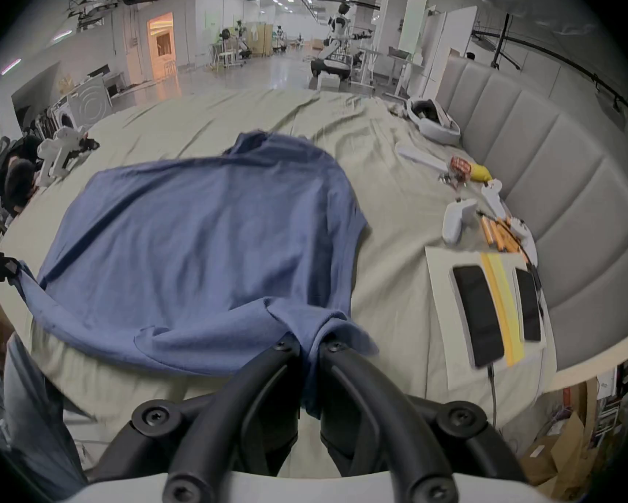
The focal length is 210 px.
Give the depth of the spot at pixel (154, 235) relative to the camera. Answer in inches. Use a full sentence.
The range from the camera to the spot at pixel (154, 235) is 10.4 inches.
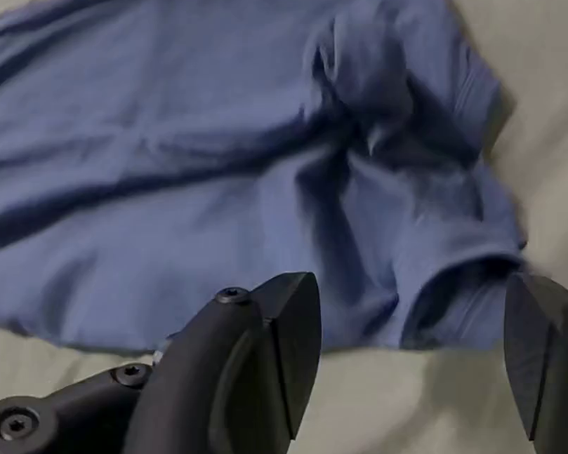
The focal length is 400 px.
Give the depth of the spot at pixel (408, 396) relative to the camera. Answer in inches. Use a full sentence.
The range from the camera to the spot at pixel (408, 396) is 6.3 inches.
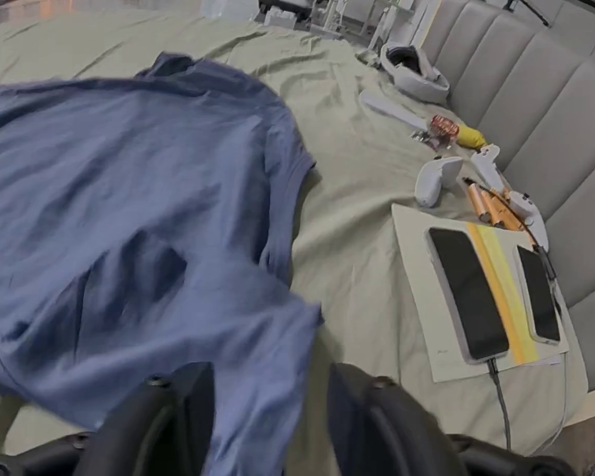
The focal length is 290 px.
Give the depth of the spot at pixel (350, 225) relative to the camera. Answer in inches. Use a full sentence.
The range from the camera to the spot at pixel (350, 225) is 12.2 inches.
